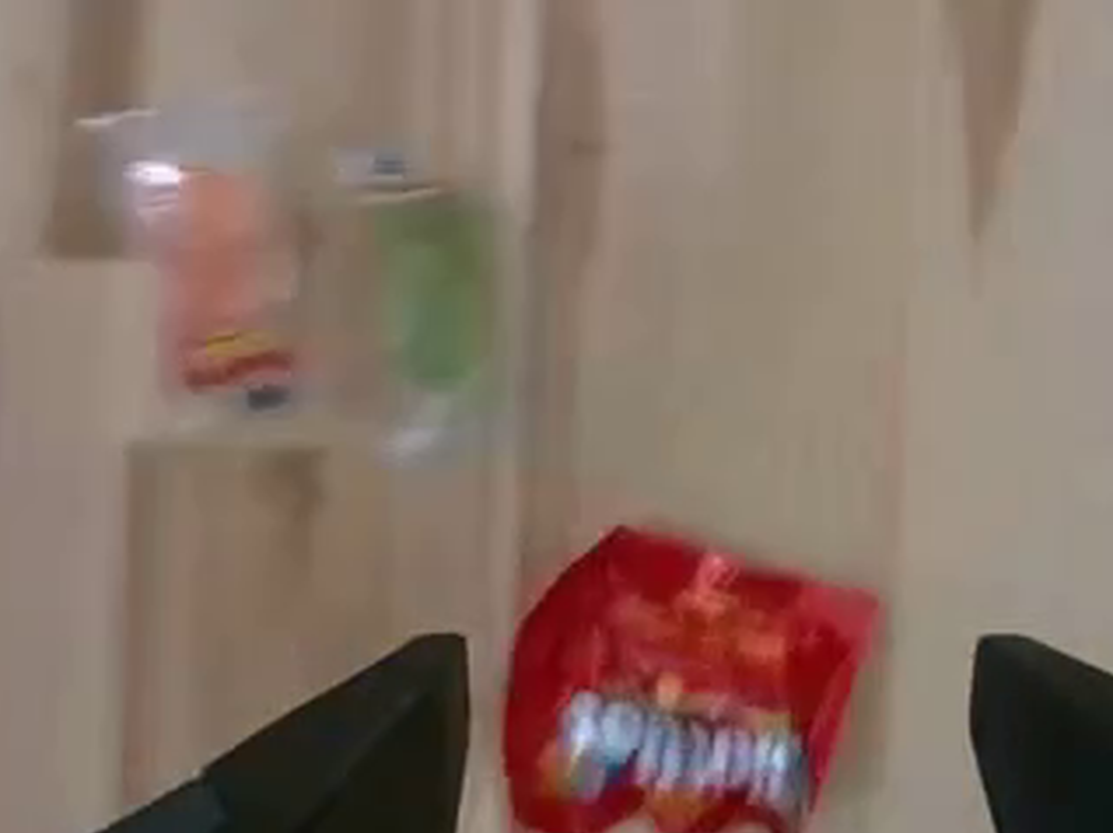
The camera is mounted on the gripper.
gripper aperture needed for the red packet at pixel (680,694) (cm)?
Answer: 7.4 centimeters
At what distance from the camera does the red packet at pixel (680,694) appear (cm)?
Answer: 24.6 centimeters
